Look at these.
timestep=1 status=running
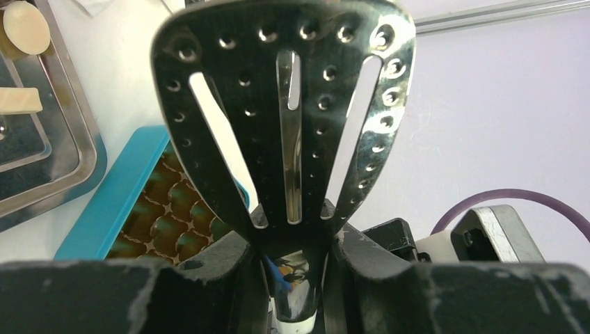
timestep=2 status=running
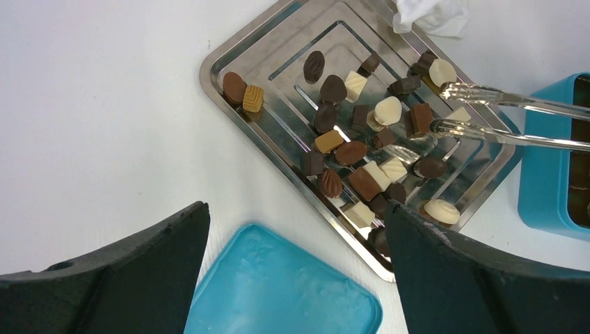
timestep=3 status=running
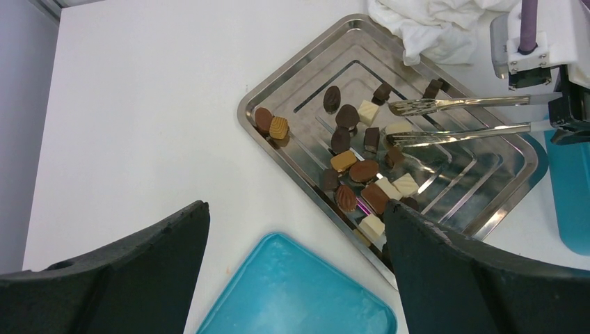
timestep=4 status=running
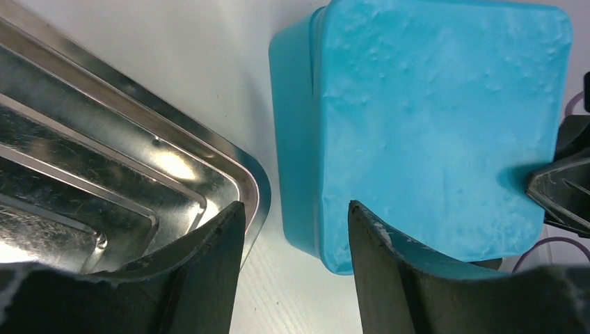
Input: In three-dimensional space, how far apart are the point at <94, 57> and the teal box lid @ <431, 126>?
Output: The straight-line distance between the point at <94, 57> and the teal box lid @ <431, 126> is 20.8 cm.
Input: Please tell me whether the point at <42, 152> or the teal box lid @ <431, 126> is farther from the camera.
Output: Of the point at <42, 152> and the teal box lid @ <431, 126>, the camera is farther from the teal box lid @ <431, 126>.
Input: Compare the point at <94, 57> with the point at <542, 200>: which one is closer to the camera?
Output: In the comparison between the point at <94, 57> and the point at <542, 200>, the closer to the camera is the point at <94, 57>.
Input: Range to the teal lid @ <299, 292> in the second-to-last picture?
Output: The distance between the lens and the teal lid @ <299, 292> in the second-to-last picture is 35.3 cm.
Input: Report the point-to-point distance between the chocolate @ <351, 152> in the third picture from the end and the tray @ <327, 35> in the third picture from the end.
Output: The distance of the chocolate @ <351, 152> in the third picture from the end from the tray @ <327, 35> in the third picture from the end is about 15.6 cm.
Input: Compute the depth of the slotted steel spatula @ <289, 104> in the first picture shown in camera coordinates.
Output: The distance between the lens and the slotted steel spatula @ <289, 104> in the first picture shown is 6.7 cm.
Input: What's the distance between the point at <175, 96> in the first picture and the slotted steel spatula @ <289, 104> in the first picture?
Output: Straight-line distance, the point at <175, 96> in the first picture to the slotted steel spatula @ <289, 104> in the first picture: 2.5 cm.
